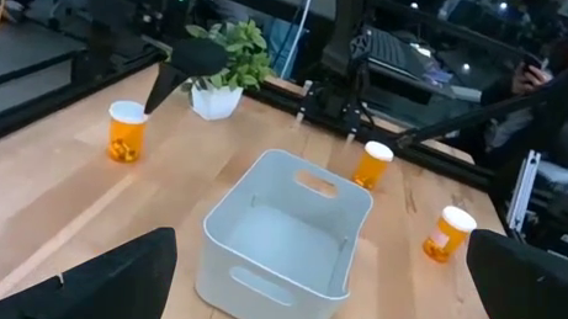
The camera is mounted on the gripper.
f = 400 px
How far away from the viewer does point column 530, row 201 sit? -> 29.8 inches
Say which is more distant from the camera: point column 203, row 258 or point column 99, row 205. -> Point column 99, row 205
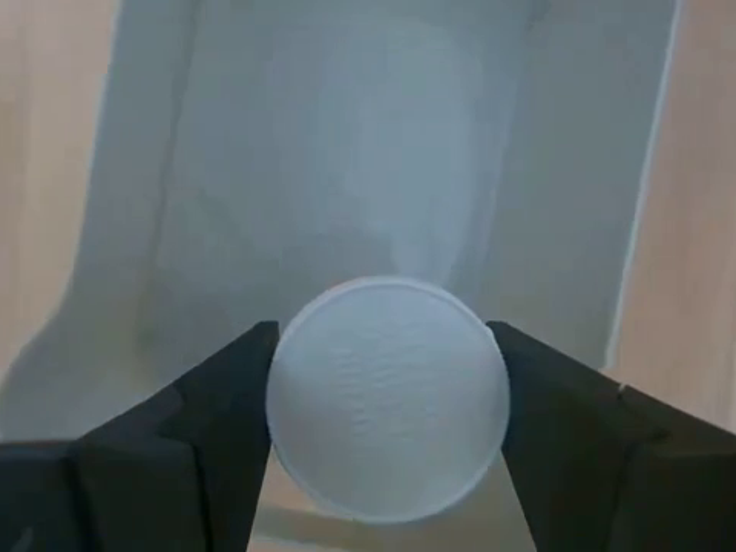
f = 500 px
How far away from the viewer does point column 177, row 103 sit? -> 6.9 inches
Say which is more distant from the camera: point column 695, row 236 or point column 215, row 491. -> Point column 695, row 236
